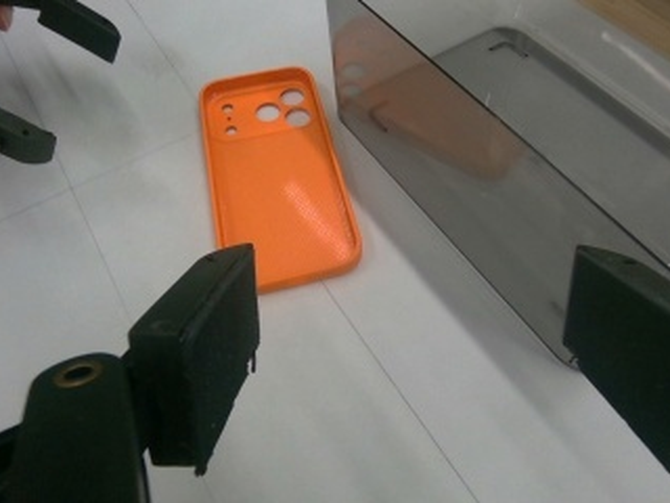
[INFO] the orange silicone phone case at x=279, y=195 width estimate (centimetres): 8
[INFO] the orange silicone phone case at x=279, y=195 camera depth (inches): 11
